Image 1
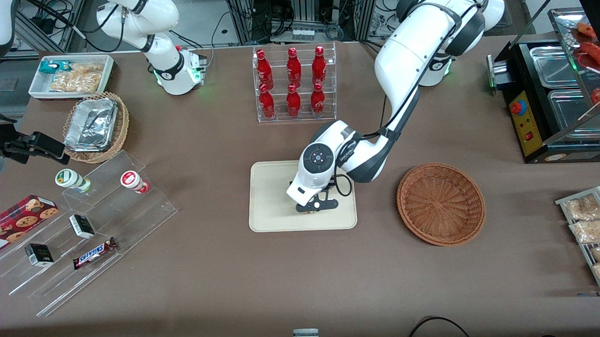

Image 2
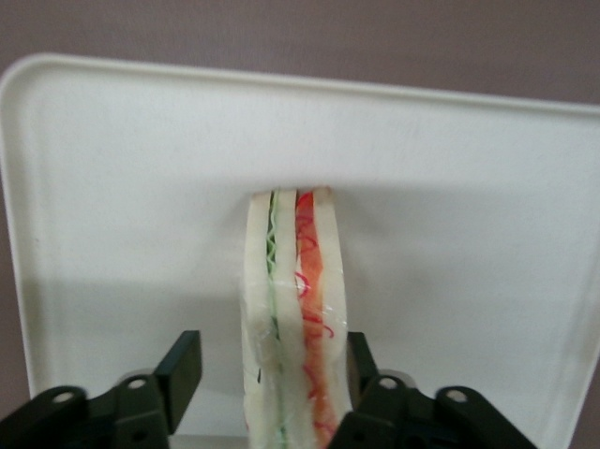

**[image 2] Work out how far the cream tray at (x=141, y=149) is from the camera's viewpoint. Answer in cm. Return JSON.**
{"result_cm": 20.7}

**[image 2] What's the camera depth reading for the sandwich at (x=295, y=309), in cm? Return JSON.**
{"result_cm": 15.3}

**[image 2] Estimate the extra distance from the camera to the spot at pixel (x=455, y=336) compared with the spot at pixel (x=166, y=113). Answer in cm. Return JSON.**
{"result_cm": 4.3}

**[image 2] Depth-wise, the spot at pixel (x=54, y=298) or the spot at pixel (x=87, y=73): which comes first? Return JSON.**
{"result": "spot at pixel (x=87, y=73)"}

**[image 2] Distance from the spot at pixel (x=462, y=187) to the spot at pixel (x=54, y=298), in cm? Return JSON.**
{"result_cm": 26.4}

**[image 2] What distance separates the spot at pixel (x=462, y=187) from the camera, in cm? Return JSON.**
{"result_cm": 21.9}

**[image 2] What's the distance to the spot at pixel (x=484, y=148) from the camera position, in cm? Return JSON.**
{"result_cm": 21.3}

